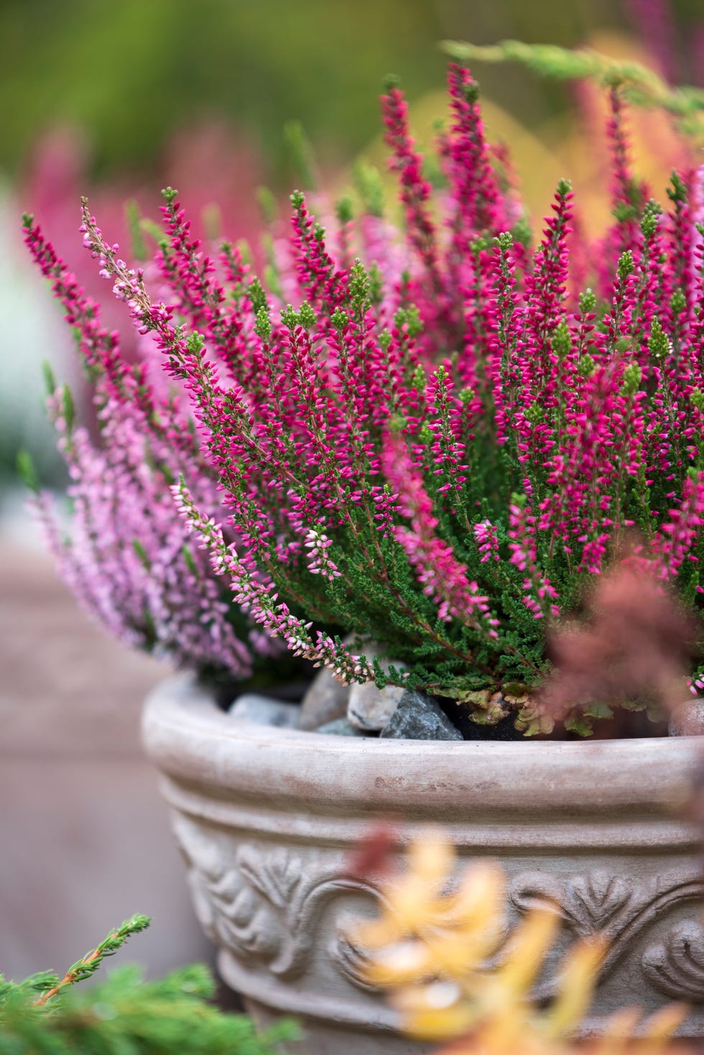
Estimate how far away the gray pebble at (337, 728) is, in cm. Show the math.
Endpoints: (314, 731), (361, 734)
Actual size ≈ 2.3 cm
Size in pixels = √((361 - 314)² + (734 - 731)²) = 47 px
Focal length ≈ 2430 px
Distance = focal length × actual size / size in pixels = 2430 × 2.3 / 47 = 118.9 cm
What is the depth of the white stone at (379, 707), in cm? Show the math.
Endpoints: (349, 693), (404, 693)
Actual size ≈ 2.6 cm
Size in pixels = 404 - 349 = 55 px
Distance = focal length × actual size / size in pixels = 2430 × 2.6 / 55 = 114.9 cm
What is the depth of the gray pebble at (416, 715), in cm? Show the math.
Endpoints: (380, 734), (463, 738)
Actual size ≈ 3.8 cm
Size in pixels = √((463 - 380)² + (738 - 734)²) = 83 px
Distance = focal length × actual size / size in pixels = 2430 × 3.8 / 83 = 111.3 cm
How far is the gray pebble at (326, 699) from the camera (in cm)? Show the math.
Endpoints: (322, 668), (322, 726)
Actual size ≈ 2.9 cm
Size in pixels = 726 - 668 = 58 px
Distance = focal length × actual size / size in pixels = 2430 × 2.9 / 58 = 121.5 cm
